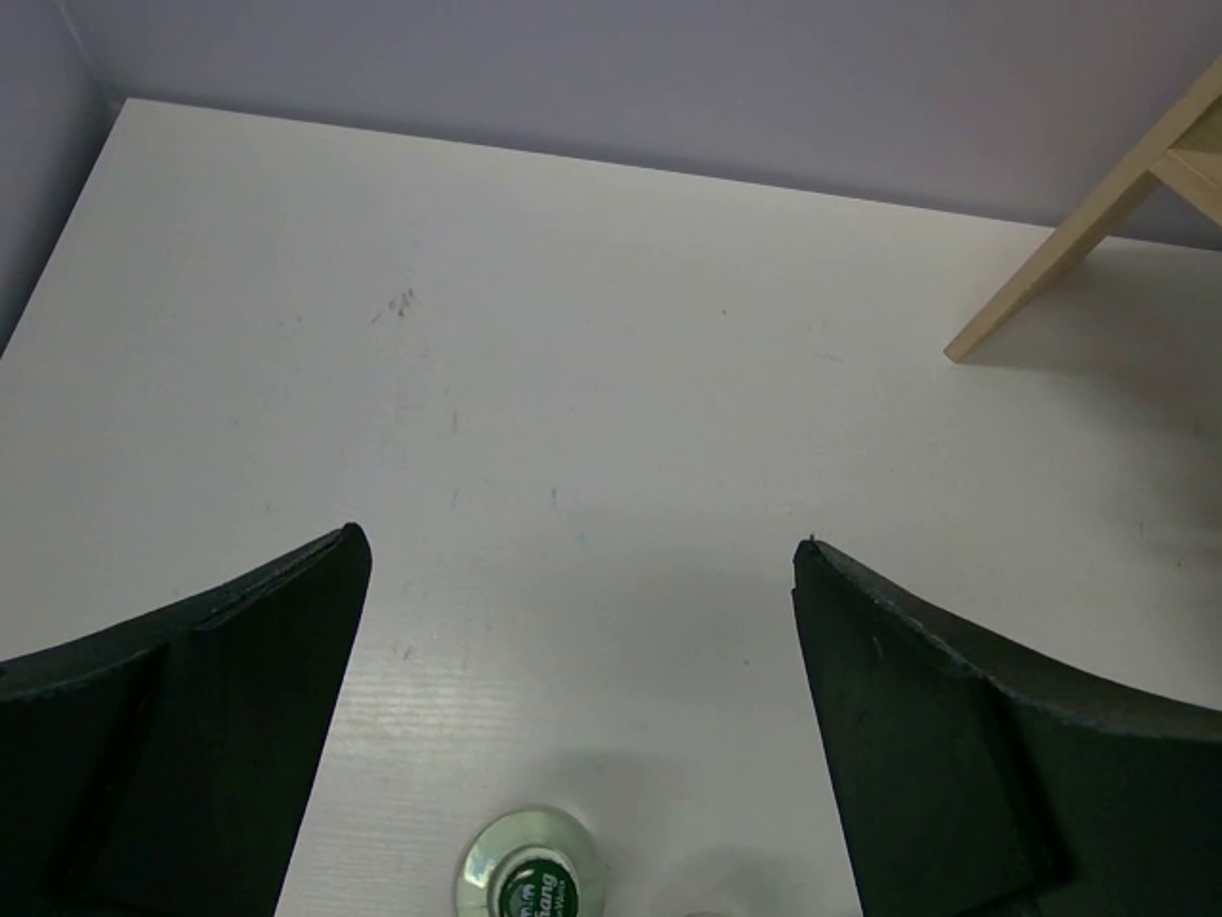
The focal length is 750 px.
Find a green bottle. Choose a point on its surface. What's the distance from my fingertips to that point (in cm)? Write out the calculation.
Where the fingertips would meet: pixel (578, 552), depth ≈ 14.9 cm
Green bottle: pixel (531, 864), depth ≈ 25.6 cm
Ahead = object depth − fingertip depth = 25.6 − 14.9 = 10.7 cm
Right of the fingertips ≈ -2.0 cm
Down from the fingertips ≈ 12.0 cm
Straight-line distance = √(ahead² + right² + down²) = √(10.7² + (-2.0)² + 12.0²) = 16.2 cm
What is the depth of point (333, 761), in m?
0.410
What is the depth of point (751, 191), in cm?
64.8
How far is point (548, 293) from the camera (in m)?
0.570
